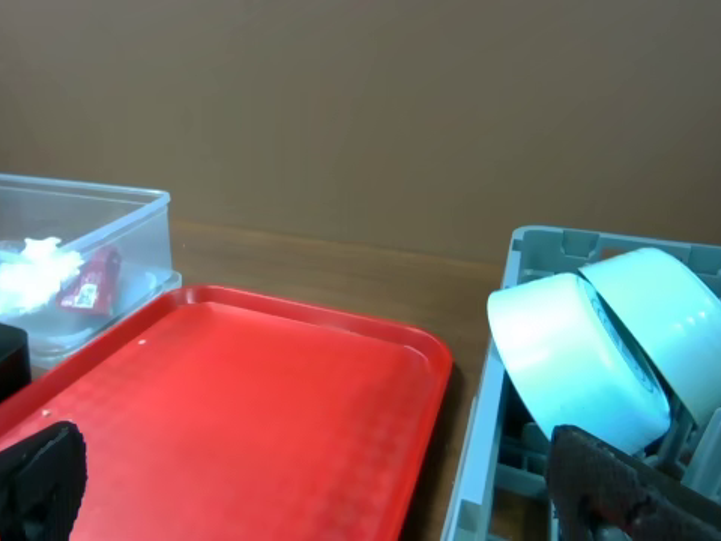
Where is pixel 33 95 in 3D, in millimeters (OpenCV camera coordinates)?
(-530, -285, 738)

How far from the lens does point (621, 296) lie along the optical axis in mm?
305

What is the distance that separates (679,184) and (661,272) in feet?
0.97

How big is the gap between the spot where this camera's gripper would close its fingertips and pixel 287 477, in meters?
0.24

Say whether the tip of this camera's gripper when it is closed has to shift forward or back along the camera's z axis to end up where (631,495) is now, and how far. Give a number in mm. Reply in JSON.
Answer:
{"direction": "back", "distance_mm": 20}

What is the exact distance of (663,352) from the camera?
288mm

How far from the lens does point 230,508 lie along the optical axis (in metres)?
0.29

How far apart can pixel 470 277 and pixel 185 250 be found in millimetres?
371

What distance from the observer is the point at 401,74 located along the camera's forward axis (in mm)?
572

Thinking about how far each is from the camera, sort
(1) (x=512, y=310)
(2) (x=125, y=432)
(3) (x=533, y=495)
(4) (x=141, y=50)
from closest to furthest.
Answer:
1. (1) (x=512, y=310)
2. (3) (x=533, y=495)
3. (2) (x=125, y=432)
4. (4) (x=141, y=50)

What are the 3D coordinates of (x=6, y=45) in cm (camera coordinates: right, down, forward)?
(-56.0, -35.6, 71.4)

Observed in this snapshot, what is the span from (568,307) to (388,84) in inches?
15.80

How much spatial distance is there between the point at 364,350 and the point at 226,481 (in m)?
0.17

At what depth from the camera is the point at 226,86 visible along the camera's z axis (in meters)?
0.64

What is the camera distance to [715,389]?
11.57 inches

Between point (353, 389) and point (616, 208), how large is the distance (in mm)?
376

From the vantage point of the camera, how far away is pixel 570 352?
10.06 inches

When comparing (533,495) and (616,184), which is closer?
(533,495)

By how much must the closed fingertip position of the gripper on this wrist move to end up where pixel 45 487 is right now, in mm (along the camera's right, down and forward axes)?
(-44, 2, -18)

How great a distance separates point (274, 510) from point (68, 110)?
723 mm

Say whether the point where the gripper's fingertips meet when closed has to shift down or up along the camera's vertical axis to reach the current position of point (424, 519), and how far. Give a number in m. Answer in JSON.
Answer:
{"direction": "down", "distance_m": 0.114}

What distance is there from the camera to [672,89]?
50.8cm

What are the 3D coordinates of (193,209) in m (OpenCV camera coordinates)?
(-0.260, -0.094, 0.735)

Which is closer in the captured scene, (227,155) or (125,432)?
(125,432)

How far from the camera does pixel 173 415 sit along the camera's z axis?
357 millimetres

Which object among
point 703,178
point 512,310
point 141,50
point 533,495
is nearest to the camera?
point 512,310

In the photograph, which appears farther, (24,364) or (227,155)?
(227,155)
